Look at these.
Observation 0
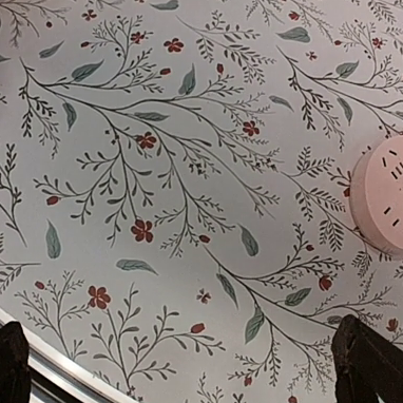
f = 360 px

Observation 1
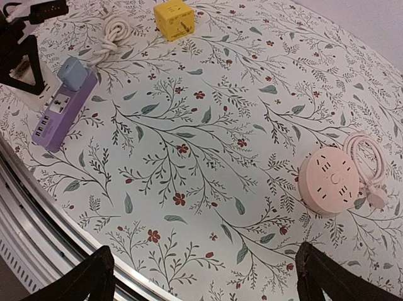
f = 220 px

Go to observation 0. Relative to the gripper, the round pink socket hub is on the right.
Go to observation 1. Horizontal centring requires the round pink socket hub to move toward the left.
